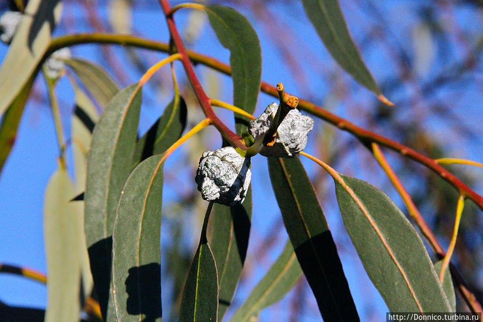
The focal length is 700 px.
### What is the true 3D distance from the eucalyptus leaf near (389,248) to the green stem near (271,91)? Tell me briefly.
Approximately 9.1 cm.

